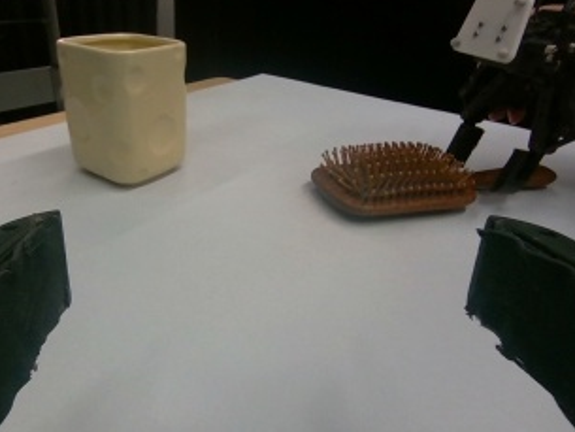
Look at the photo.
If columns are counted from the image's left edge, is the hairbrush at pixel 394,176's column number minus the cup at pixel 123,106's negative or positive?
positive
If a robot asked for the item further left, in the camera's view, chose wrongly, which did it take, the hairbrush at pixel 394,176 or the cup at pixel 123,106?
the hairbrush
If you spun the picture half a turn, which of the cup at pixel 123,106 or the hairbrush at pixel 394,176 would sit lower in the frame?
the cup
